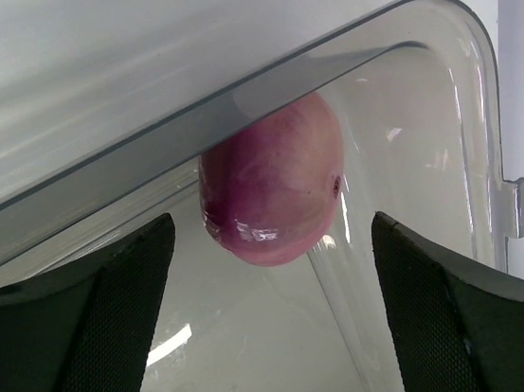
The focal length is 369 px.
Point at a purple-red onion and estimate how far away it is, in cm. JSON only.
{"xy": [273, 185], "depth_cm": 13.1}
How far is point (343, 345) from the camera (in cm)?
29.2
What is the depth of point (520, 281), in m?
0.08
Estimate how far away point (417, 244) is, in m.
0.11
